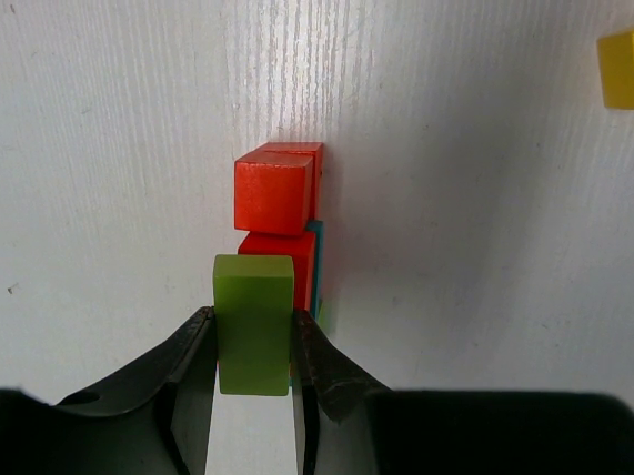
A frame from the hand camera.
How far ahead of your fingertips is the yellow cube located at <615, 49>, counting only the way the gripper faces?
67 millimeters.
